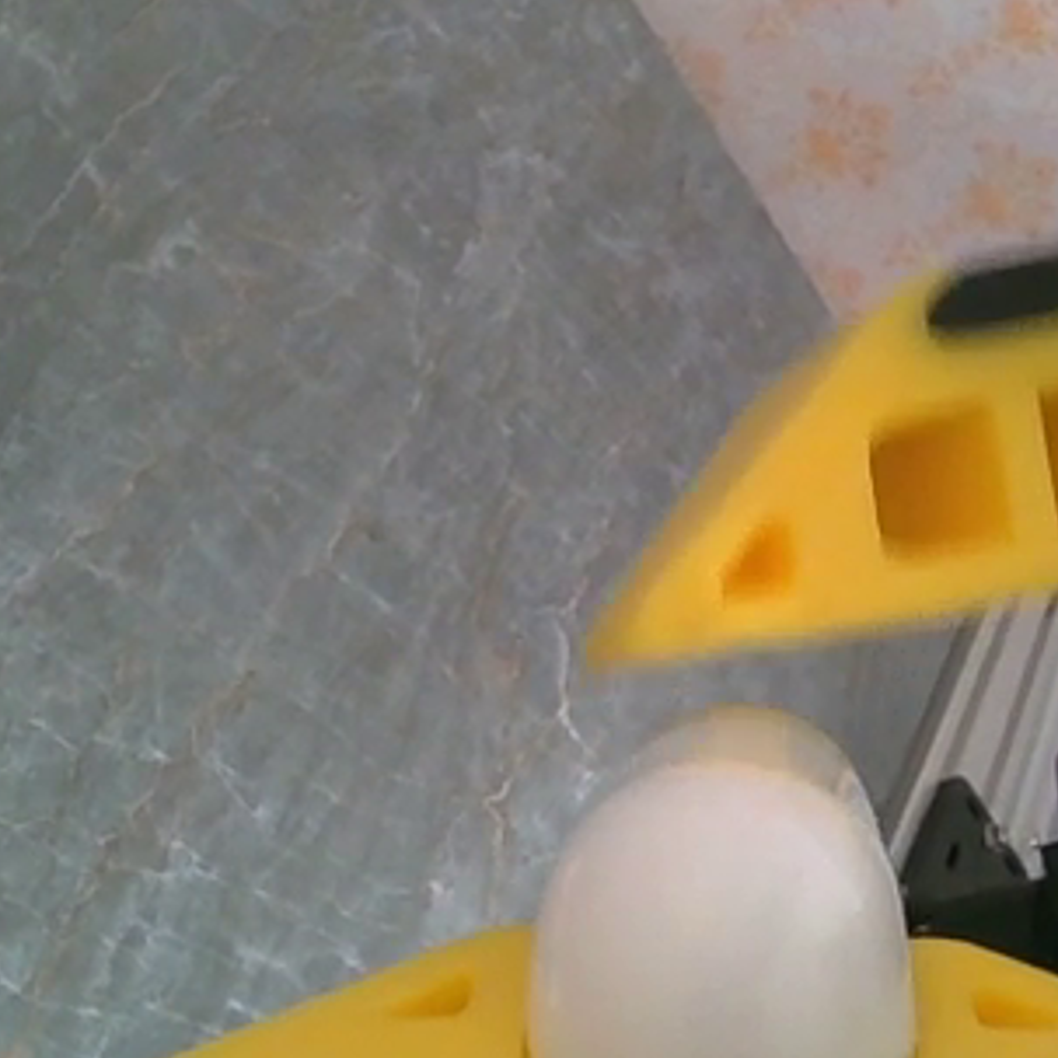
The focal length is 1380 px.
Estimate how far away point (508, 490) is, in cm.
47.8
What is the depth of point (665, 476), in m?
0.554
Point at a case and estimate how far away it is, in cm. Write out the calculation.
Position in the image: (710, 1000)
Opposite edges: (532, 1021), (912, 1016)
Size in pixels = sqrt((912 - 532)^2 + (1021 - 1016)^2) = 380 px
Physical size: about 2.1 cm
Depth = focal length * physical size / size in pixels = 1380 * 2.1 / 380 = 7.6 cm
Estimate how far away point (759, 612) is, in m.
0.102
